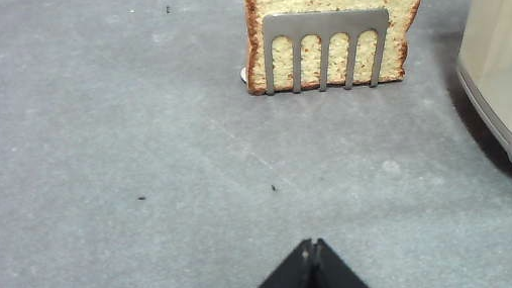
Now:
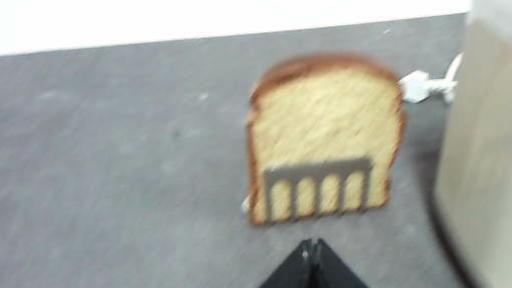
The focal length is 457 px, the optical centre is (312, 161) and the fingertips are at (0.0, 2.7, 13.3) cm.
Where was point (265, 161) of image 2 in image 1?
[264, 5]
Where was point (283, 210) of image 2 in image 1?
[285, 77]
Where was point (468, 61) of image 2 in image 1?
out of view
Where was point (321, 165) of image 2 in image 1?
[330, 16]
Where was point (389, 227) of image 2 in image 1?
[404, 101]
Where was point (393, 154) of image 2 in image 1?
[412, 11]
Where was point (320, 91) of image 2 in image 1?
out of view
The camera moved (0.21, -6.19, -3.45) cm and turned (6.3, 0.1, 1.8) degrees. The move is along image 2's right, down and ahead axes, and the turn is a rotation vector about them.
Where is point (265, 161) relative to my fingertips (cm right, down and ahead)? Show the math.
Same point in image 1: (264, 5)
Lens distortion: small
Without the rotation = (264, 5) rotated by (-6.3, -0.1, -1.8) degrees = (261, 61)
Parallax in y = 61 - 161 = -100 px
Pixels from centre = 61 - 161 = -100 px
Depth = (focal length * move down - pixels from centre * move ahead) / parallax = (457 * (-6.19) - (-100) * (-3.45)) / (-100) = (-2828.83 - 345) / (-100) = -3173.83 / (-100) = 31.7 cm
Right of the camera = (x - centre x) * depth / focal length = (265 - 312) * 31.7 / 457 = -3.3 cm
Down from the camera = (y - centre y) * depth / focal length = (161 - 161) * 31.7 / 457 = 0.0 cm
Offset = (right, down, depth) - fingertips = (-3.3, 0.0, 31.7) - (0.0, 2.7, 13.3) = (-3.3, -2.7, 18.4) cm
Between the fingers? no
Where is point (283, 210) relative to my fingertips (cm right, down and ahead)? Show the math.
Same point in image 1: (285, 77)
Lens distortion: small
Without the rotation = (285, 77) rotated by (-6.3, -0.1, -1.8) degrees = (283, 129)
Parallax in y = 129 - 210 = -81 px
Pixels from centre = 129 - 161 = -32 px
Depth = (focal length * move down - pixels from centre * move ahead) / parallax = (457 * (-6.19) - (-32) * (-3.45)) / (-81) = (-2828.83 - 110.4) / (-81) = -2939.23 / (-81) = 36.3 cm
Right of the camera = (x - centre x) * depth / focal length = (283 - 312) * 36.3 / 457 = -2.3 cm
Down from the camera = (y - centre y) * depth / focal length = (210 - 161) * 36.3 / 457 = 3.9 cm
Offset = (right, down, depth) - fingertips = (-2.3, 3.9, 36.3) - (0.0, 2.7, 13.3) = (-2.3, 1.2, 23.0) cm
Between the fingers? no
